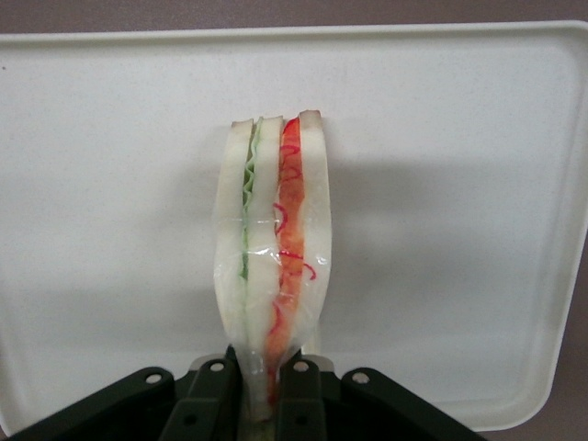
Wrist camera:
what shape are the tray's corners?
The visible corners are rounded.

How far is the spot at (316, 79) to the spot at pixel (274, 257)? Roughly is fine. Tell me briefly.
Estimated: 0.11 m.

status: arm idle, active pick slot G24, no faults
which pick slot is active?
The active pick slot is G24.

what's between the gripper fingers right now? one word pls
Sandwich

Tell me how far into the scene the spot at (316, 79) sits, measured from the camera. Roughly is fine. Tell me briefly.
Estimated at 0.19 m.

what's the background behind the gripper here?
It's a plain white tray with a raised rim, sitting on a brownish surface.

